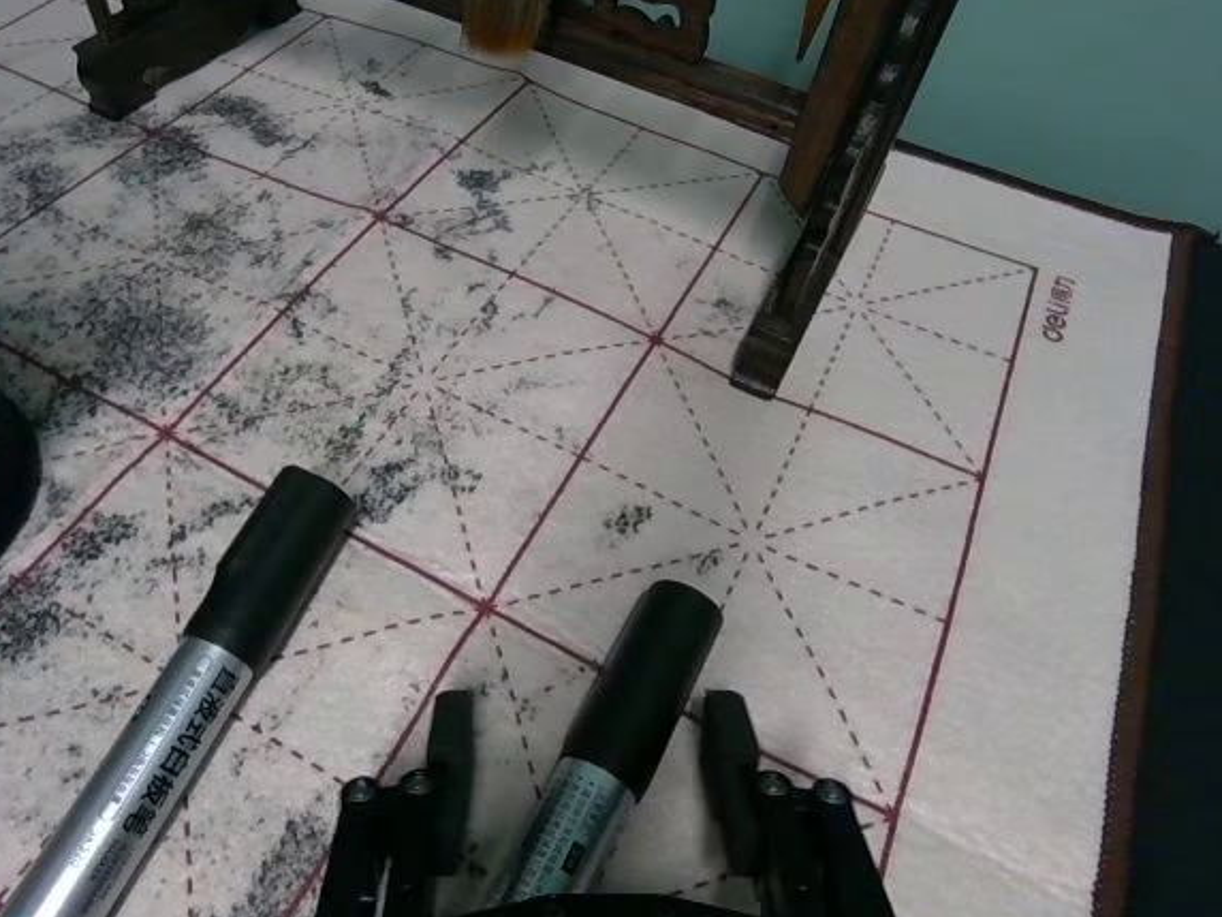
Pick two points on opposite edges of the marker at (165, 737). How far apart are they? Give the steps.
True span ≈ 1.7 cm
Edge pixels: (133, 717), (204, 762)
Span in pixels = √((204 - 133)² + (762 - 717)²) = 84 px
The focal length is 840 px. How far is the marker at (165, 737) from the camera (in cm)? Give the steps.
Depth = focal length · true span / span in pixels = 840 · 1.7 / 84 = 17.0 cm
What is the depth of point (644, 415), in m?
0.24
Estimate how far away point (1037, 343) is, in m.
0.26
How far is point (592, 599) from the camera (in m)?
0.20
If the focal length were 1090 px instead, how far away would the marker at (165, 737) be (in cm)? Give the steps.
Depth = focal length · true span / span in pixels = 1090 · 1.7 / 84 = 22.1 cm
